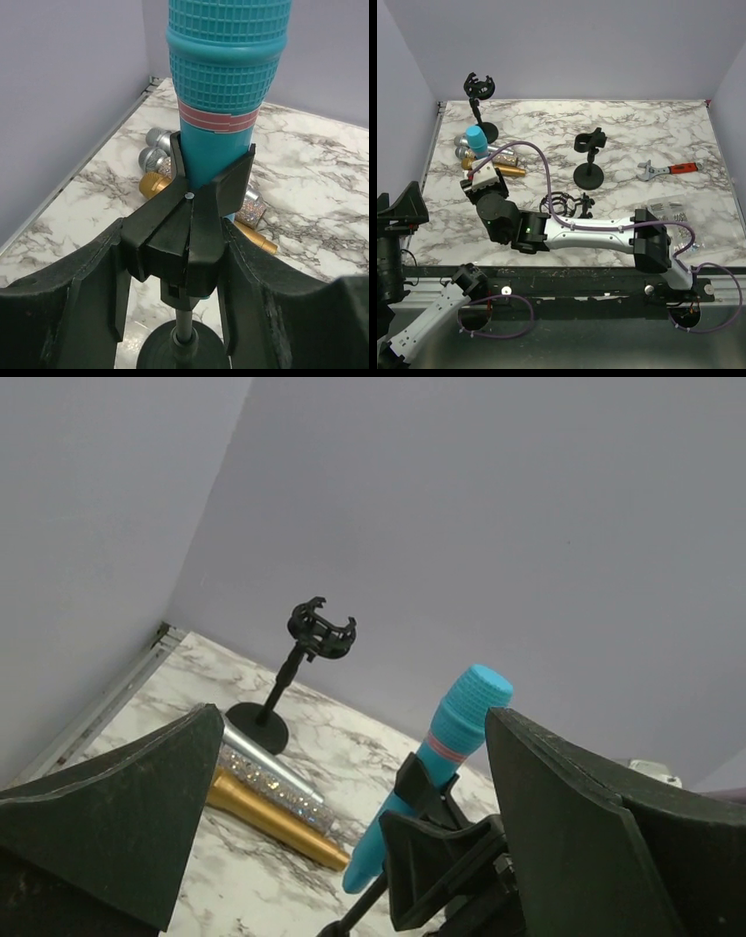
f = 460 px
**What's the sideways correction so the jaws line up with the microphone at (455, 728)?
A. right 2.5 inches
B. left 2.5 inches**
A.

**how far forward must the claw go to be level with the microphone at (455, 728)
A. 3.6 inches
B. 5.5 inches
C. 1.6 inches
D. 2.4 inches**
A.

